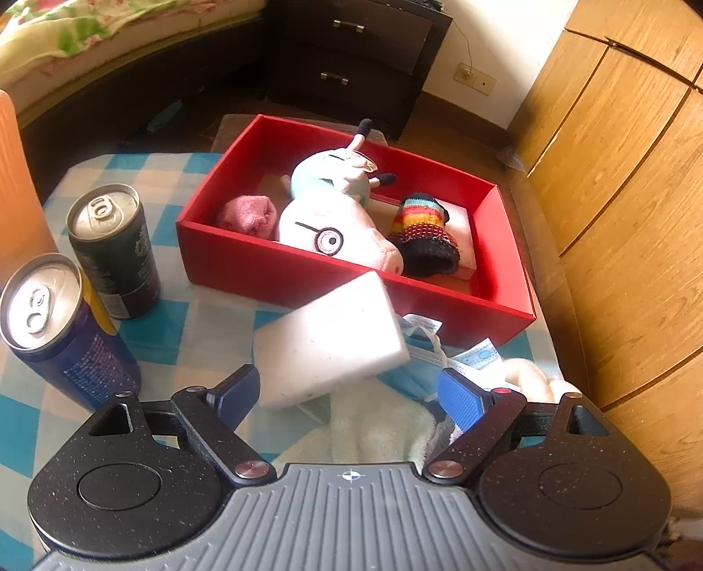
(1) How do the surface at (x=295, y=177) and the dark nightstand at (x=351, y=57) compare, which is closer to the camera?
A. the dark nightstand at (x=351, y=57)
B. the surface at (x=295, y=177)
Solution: B
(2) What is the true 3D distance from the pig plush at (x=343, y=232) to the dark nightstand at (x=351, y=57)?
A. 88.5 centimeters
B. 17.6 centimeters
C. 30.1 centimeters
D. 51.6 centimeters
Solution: A
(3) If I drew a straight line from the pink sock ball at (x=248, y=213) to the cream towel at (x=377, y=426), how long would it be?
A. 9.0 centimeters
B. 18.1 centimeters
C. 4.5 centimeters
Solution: B
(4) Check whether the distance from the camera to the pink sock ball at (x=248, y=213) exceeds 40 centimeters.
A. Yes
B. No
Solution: B
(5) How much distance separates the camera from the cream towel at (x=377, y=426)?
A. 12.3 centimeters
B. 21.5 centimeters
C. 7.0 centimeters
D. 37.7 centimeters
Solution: B
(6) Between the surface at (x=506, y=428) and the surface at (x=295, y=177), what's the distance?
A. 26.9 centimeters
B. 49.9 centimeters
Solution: A
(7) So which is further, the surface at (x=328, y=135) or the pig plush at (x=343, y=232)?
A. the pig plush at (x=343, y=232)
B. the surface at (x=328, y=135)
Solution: B
